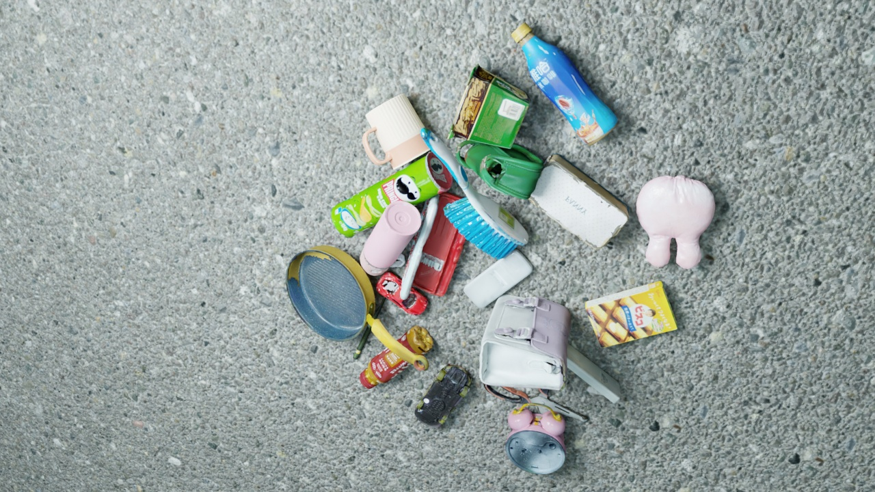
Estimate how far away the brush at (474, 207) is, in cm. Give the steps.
Opposite edges: (420, 129), (527, 242)
True size across the line of sight ~ 25.6 cm
Size in the image = sqrt((527 - 420)**2 + (242 - 129)**2) = 156 px
Focal length ~ 630 px
Depth = focal length * true size / size in the image = 630 * 25.6 / 156 = 103.4 cm
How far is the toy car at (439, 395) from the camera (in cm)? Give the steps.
Opposite edges: (461, 367), (424, 424)
True size across the line of sight ~ 13.7 cm
Size in the image = sqrt((461 - 424)**2 + (424 - 367)**2) = 68 px
Depth = focal length * true size / size in the image = 630 * 13.7 / 68 = 126.9 cm
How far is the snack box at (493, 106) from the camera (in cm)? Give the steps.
Opposite edges: (477, 65), (449, 138)
True size across the line of sight ~ 12.8 cm
Size in the image = sqrt((477 - 449)**2 + (138 - 65)**2) = 78 px
Depth = focal length * true size / size in the image = 630 * 12.8 / 78 = 103.4 cm
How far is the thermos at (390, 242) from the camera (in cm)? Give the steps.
Opposite edges: (413, 205), (364, 271)
True size across the line of sight ~ 14.8 cm
Size in the image = sqrt((413 - 364)**2 + (271 - 205)**2) = 82 px
Depth = focal length * true size / size in the image = 630 * 14.8 / 82 = 113.7 cm
